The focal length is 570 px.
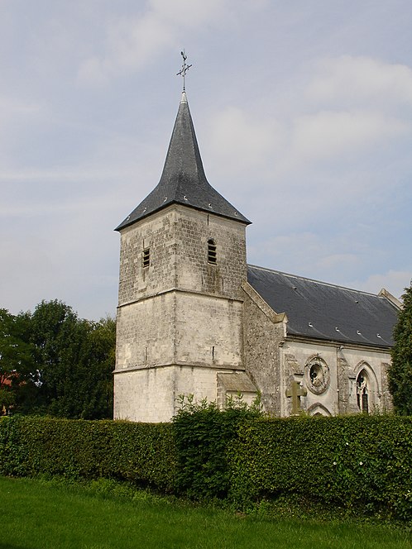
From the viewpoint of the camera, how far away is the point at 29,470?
1765 centimetres

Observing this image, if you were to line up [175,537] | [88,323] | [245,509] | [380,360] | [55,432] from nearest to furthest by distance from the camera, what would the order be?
1. [175,537]
2. [245,509]
3. [55,432]
4. [380,360]
5. [88,323]

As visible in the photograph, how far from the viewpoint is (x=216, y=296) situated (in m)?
24.2

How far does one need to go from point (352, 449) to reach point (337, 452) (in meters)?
0.32

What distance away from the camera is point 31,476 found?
17308mm

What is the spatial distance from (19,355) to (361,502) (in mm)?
26954

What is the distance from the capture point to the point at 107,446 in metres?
15.4

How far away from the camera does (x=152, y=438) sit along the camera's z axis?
559 inches

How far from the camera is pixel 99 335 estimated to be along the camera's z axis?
39059mm

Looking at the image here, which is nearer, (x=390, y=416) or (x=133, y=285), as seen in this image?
(x=390, y=416)

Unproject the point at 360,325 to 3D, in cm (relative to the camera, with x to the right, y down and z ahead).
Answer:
(820, 270, 3011)

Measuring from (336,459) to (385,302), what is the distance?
2775 centimetres

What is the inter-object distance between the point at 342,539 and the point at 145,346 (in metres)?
15.8

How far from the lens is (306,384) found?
77.8 feet

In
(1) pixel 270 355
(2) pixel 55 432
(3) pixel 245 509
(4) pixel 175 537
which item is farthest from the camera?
(1) pixel 270 355

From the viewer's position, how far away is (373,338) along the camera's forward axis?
29.0 metres

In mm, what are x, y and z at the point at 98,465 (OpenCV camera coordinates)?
(-2936, 5209, 15410)

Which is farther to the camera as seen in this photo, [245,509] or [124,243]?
[124,243]

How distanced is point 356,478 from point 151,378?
44.1 feet

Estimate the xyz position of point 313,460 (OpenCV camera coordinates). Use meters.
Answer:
(2.10, 3.64, 11.11)

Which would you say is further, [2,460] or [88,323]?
[88,323]

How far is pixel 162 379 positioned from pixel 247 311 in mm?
5048

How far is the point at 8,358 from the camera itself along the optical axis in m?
33.4
